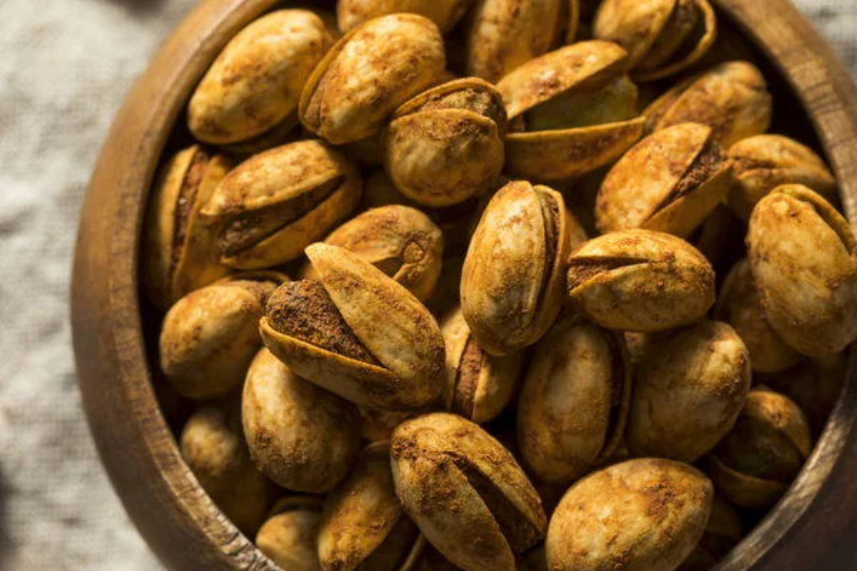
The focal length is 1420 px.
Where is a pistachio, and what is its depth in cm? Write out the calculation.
Location: (356, 333)
Edge pixels: (282, 287), (440, 387)
Span in pixels = sqrt((440 - 282)**2 + (387 - 287)**2) = 187 px
True span ~ 1.9 cm
Depth = focal length * true span / span in pixels = 1420 * 1.9 / 187 = 14.4 cm
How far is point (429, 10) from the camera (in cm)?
15.9
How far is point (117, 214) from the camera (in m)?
0.16
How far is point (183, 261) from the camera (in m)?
0.16
